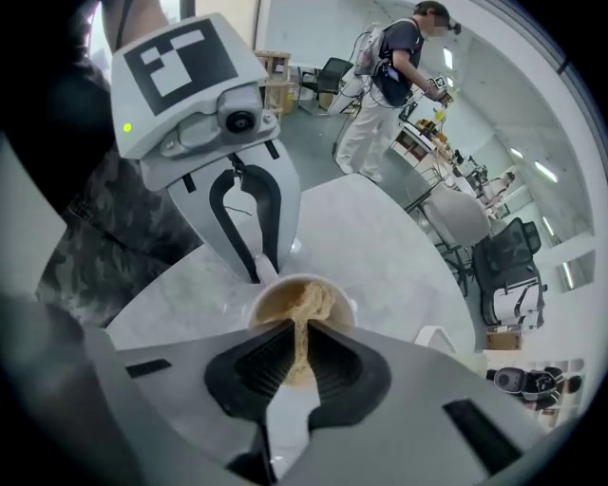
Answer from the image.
Would the surface at column 403, row 202 be more than 3 m from the camera in this shot? Reply YES or NO.
Answer: NO
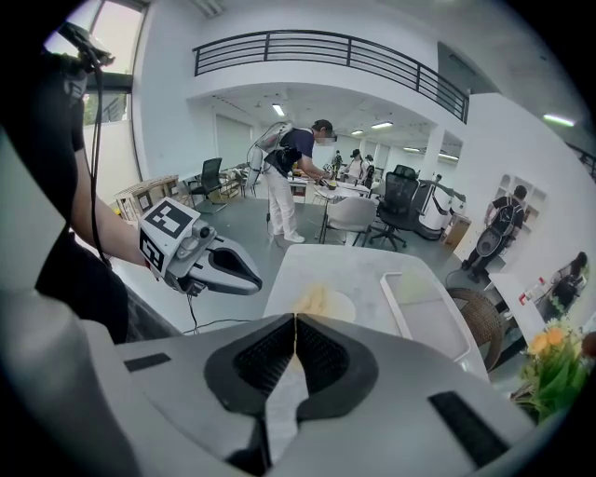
Would the surface at column 314, row 236 be more than 0.8 m from the camera in this shot? Reply YES or NO.
Answer: YES
